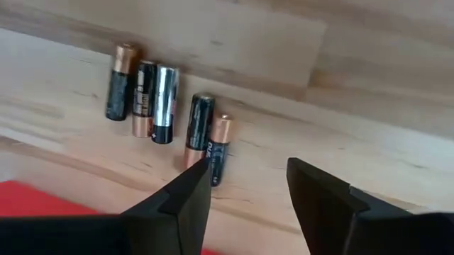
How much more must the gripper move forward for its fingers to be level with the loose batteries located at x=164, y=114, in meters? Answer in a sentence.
The fingertips would come level with the loose batteries located at x=164, y=114 after a forward move of 0.040 meters.
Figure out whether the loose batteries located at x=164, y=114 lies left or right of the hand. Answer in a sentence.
The lateral correction needed for the loose batteries located at x=164, y=114 is to the left.
